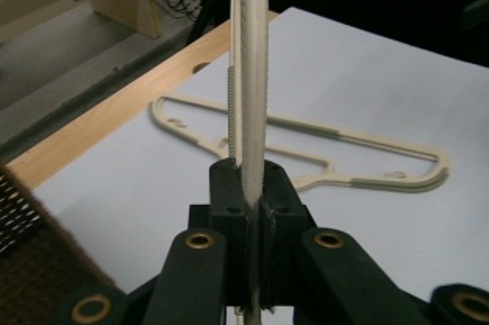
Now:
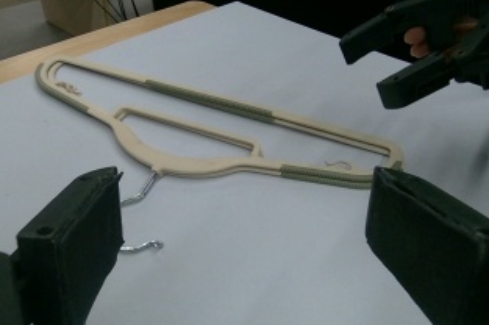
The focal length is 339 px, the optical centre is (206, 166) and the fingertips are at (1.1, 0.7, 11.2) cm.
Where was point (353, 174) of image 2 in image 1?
[408, 181]
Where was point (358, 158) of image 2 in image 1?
[411, 167]
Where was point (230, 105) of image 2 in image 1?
[304, 127]
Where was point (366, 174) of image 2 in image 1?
[418, 181]
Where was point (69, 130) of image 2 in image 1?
[188, 160]
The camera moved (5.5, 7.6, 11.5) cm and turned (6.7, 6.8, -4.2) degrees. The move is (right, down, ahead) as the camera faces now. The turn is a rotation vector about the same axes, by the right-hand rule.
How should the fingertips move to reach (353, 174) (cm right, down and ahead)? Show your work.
In image 1: (408, 181)
Lens distortion: small
Corrected for the turn = (408, 181) rotated by (-6.7, -6.8, 4.2) degrees = (356, 232)
Shift in y = 232 − 174 = 58 px
Pixels from centre = 232 − 166 = 66 px
Depth = (focal length × move down − pixels from centre × move ahead) / shift = (339 × 7.6 − 66 × 11.5) / 58 = (2576.4 − 759) / 58 = 1817.4 / 58 = 31.3 cm
Right of the camera = (x − centre x) × depth / focal length = (353 − 206) × 31.3 / 339 = 13.6 cm
Down from the camera = (y − centre y) × depth / focal length = (174 − 166) × 31.3 / 339 = 0.7 cm
From the fingertips = (right, down, depth) − fingertips = (13.6, 0.7, 31.3) − (1.1, 0.7, 11.2) = (12.5, 0.0, 20.1) cm
Would the fingertips close on that exact spot? no
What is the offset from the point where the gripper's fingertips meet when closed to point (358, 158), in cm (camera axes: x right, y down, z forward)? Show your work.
In image 1: (411, 167)
Lens distortion: small
Corrected for the turn = (411, 167) rotated by (-6.7, -6.8, 4.2) degrees = (359, 218)
Shift in y = 218 − 158 = 60 px
Pixels from centre = 218 − 166 = 52 px
Depth = (focal length × move down − pixels from centre × move ahead) / shift = (339 × 7.6 − 52 × 11.5) / 60 = (2576.4 − 598) / 60 = 1978.4 / 60 = 33.0 cm
Right of the camera = (x − centre x) × depth / focal length = (358 − 206) × 33.0 / 339 = 14.8 cm
Down from the camera = (y − centre y) × depth / focal length = (158 − 166) × 33.0 / 339 = -0.8 cm
From the fingertips = (right, down, depth) − fingertips = (14.8, -0.8, 33.0) − (1.1, 0.7, 11.2) = (13.7, -1.5, 21.8) cm
Would the fingertips close on that exact spot? no
